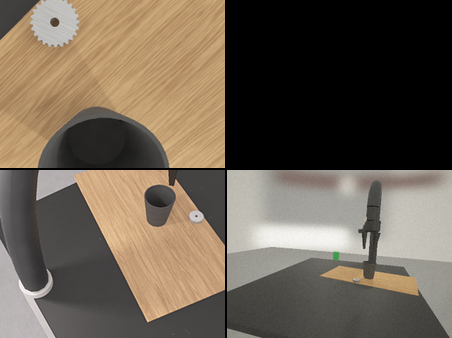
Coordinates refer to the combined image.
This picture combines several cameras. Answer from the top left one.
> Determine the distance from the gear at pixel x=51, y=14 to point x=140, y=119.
13.6 centimetres
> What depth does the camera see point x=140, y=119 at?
29.9 centimetres
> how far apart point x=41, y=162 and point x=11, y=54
13.4 centimetres
